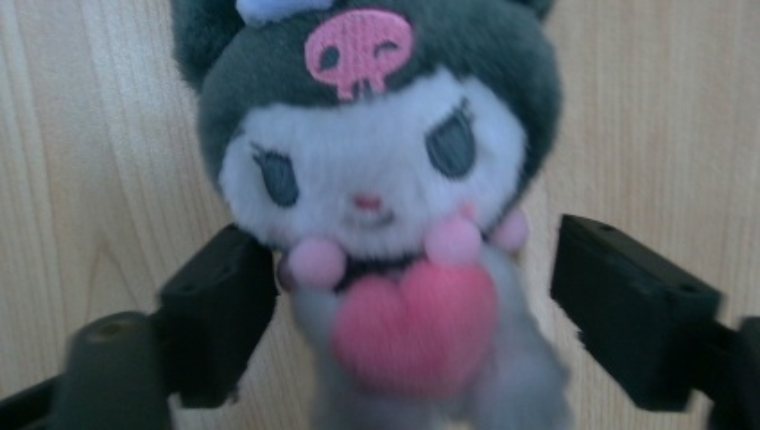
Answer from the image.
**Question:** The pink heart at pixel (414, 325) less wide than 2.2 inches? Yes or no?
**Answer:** Yes

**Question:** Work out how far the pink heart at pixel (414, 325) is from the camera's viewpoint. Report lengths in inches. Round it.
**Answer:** 2 inches

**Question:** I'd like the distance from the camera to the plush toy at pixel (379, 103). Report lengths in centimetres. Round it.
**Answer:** 6 centimetres

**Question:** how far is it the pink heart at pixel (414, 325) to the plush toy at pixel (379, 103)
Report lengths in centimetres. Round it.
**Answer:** 3 centimetres

